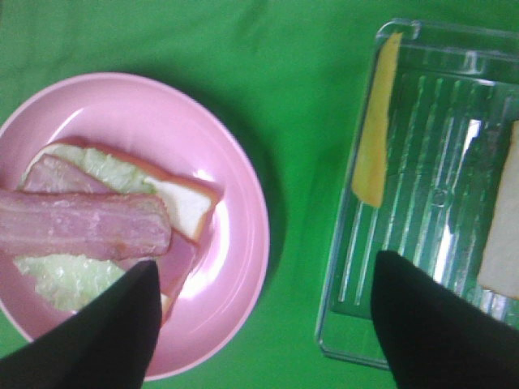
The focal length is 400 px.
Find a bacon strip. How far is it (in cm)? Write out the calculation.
Location: (116, 227)
Edge pixels: (84, 254), (86, 194)
Span in pixels = sqrt((86 - 84)**2 + (254 - 194)**2) = 60 px
True span ~ 4.2 cm
Depth = focal length * true span / span in pixels = 400 * 4.2 / 60 = 28.0 cm
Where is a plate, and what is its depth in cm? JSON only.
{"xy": [128, 113], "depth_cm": 28.4}
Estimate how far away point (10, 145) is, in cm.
28.0
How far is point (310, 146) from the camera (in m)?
0.282
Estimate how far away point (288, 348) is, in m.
0.301
